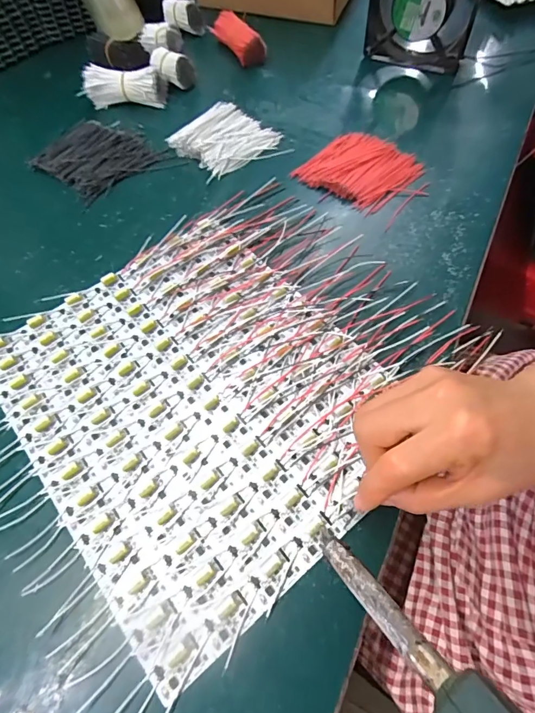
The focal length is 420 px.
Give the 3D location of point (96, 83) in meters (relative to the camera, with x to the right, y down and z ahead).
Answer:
(-0.198, -0.317, 0.483)

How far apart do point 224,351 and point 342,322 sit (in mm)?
99

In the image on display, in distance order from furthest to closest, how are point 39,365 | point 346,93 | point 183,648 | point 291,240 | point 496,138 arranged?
1. point 346,93
2. point 496,138
3. point 291,240
4. point 39,365
5. point 183,648

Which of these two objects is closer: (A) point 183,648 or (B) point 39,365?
(A) point 183,648

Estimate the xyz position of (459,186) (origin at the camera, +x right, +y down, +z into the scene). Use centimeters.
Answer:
(19.3, -17.1, 41.9)

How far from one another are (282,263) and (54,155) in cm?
28.6

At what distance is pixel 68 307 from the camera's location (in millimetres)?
356

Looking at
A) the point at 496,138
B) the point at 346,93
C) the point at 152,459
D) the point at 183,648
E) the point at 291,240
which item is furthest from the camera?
the point at 346,93

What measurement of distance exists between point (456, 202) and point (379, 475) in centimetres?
30.8

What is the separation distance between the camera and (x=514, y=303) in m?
0.714

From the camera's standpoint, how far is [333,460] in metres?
0.284

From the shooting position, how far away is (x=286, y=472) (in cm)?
28.7

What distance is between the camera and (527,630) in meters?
0.278

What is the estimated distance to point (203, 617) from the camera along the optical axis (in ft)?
0.810

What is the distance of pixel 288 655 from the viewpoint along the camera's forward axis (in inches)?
9.32

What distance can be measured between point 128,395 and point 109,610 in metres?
0.141

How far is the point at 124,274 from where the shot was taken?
37.6 centimetres

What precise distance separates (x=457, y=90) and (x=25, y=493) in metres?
0.613

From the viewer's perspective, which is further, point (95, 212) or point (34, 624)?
point (95, 212)

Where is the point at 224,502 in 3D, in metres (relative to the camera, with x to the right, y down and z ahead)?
(-0.029, 0.097, 0.276)

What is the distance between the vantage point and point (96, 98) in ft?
1.614

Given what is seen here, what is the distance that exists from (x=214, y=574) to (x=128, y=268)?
0.263 meters
